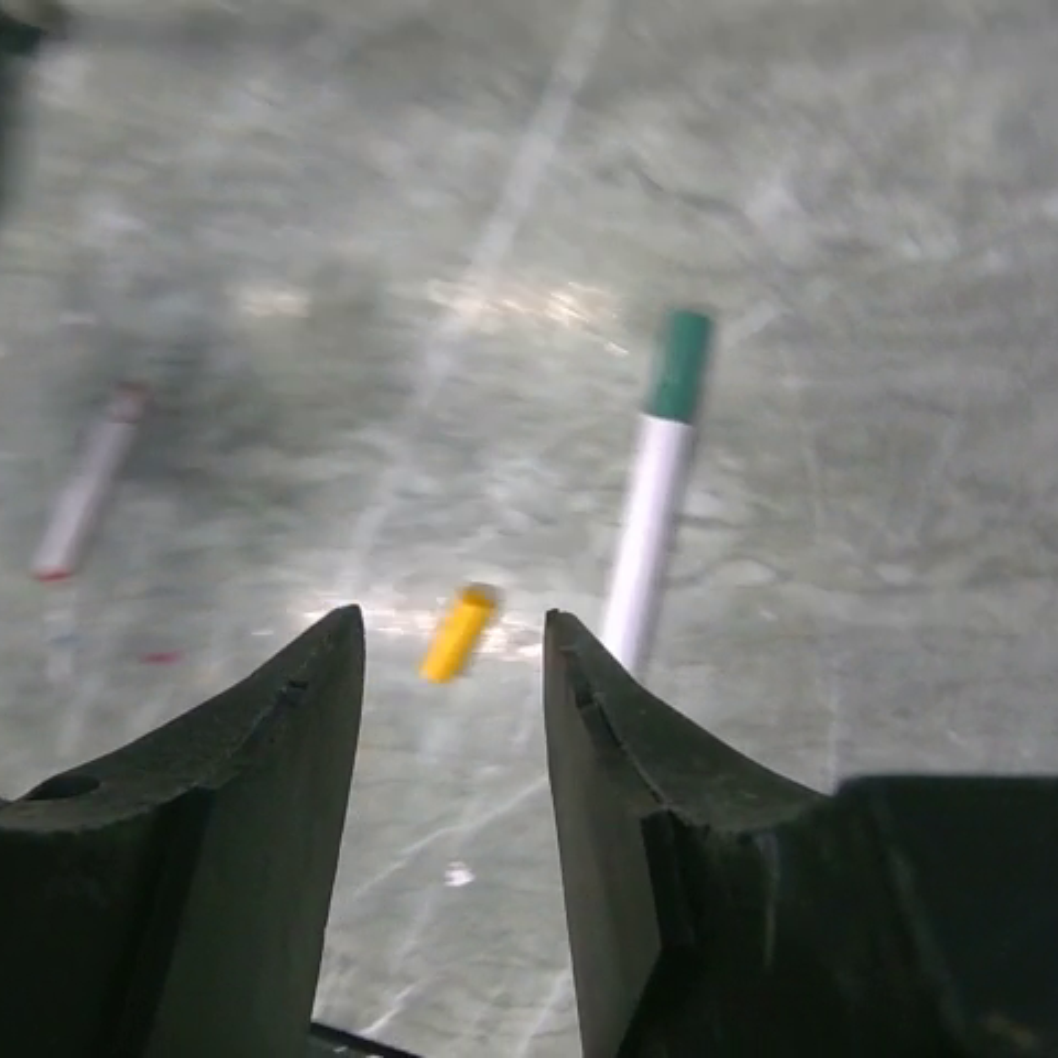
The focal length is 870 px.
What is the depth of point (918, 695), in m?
0.241
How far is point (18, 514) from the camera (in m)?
0.344
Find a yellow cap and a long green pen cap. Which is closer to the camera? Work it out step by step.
Yellow cap: at (455, 640), depth ≈ 27.6 cm
Long green pen cap: at (675, 397), depth ≈ 24.9 cm
Depths: 24.9 < 27.6
Closer: long green pen cap
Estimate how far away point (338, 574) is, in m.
0.298
